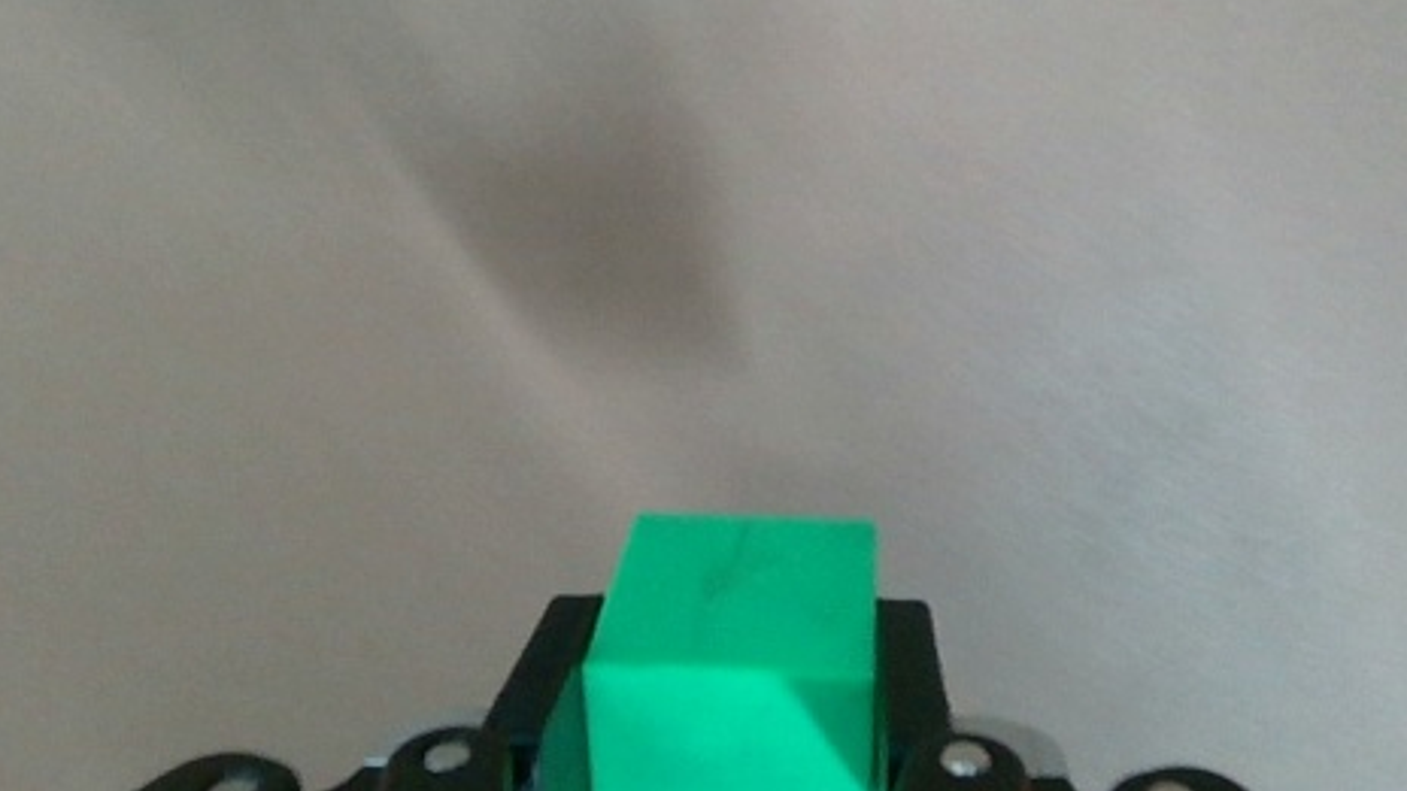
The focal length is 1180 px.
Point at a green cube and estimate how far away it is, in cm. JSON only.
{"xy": [729, 668], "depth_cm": 13.5}
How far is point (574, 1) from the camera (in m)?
0.215
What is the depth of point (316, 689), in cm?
25.9
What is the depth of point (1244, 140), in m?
0.222
